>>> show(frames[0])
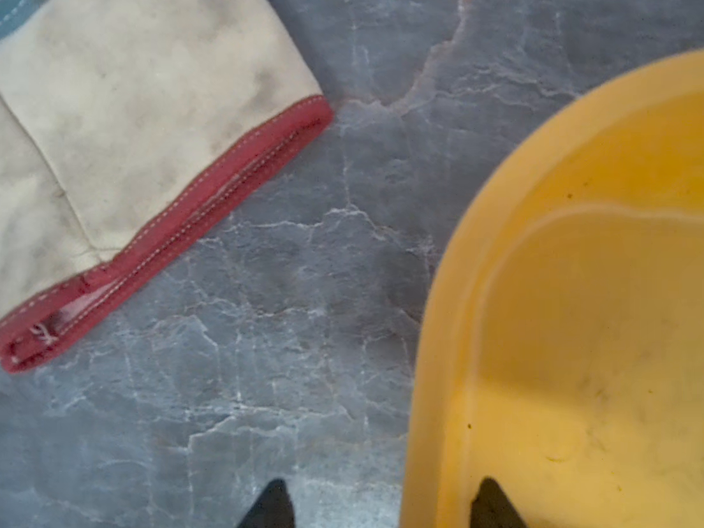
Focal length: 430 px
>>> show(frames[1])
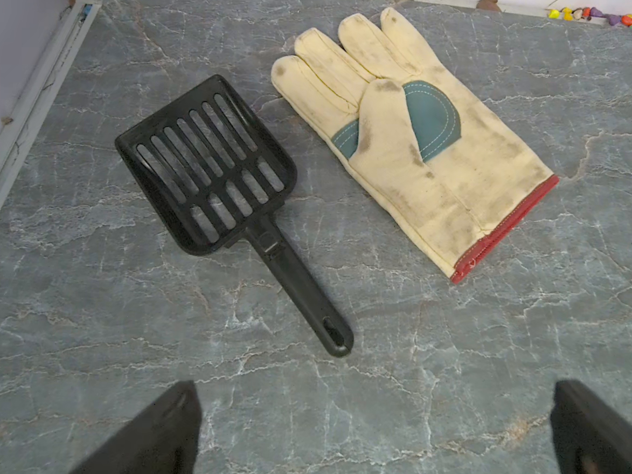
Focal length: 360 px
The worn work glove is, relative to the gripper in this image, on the right.
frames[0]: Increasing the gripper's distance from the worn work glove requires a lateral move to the right.
